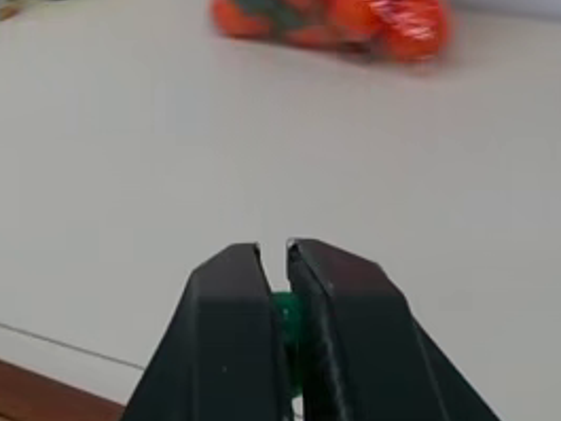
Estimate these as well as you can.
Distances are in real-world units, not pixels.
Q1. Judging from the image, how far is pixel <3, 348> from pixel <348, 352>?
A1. 21.4 cm

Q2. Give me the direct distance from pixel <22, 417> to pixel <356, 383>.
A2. 17.9 cm

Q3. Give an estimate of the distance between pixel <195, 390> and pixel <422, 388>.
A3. 1.9 cm

